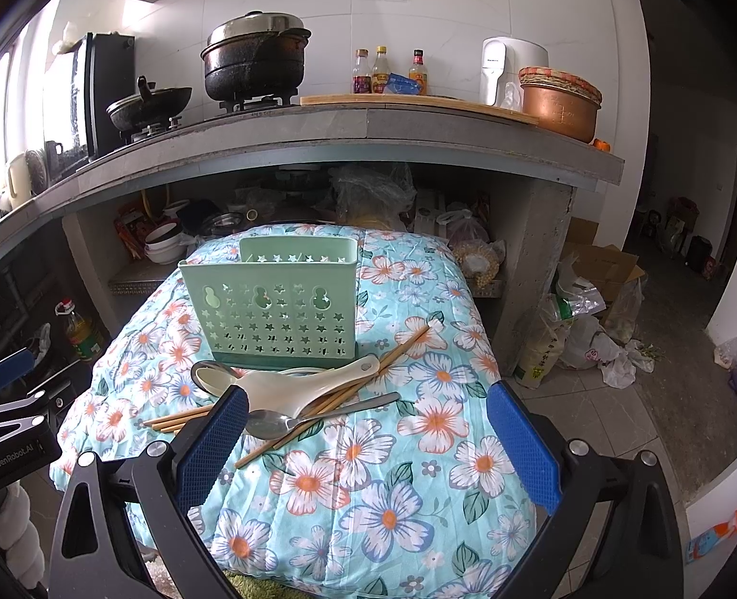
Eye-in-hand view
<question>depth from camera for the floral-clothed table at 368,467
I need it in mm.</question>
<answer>Somewhere near 237 mm.</answer>
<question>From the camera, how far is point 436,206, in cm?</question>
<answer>89.5 cm.</answer>
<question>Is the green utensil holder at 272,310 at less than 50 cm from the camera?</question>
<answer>yes</answer>
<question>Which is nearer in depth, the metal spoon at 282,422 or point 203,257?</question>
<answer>The metal spoon at 282,422 is closest.</answer>
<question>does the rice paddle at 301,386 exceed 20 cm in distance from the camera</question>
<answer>yes</answer>
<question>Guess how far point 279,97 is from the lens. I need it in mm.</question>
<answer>About 649 mm.</answer>
